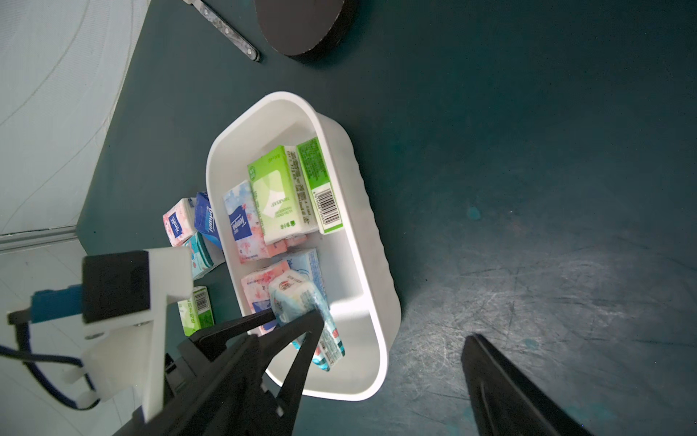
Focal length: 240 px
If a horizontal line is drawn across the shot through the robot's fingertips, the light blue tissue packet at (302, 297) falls above it.
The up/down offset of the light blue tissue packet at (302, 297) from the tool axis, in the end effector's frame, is 6 cm down.
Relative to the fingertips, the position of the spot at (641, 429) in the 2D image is lower.
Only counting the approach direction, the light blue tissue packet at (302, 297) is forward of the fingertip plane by 9 cm.
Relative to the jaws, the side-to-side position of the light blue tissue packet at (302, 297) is 5 cm to the left.
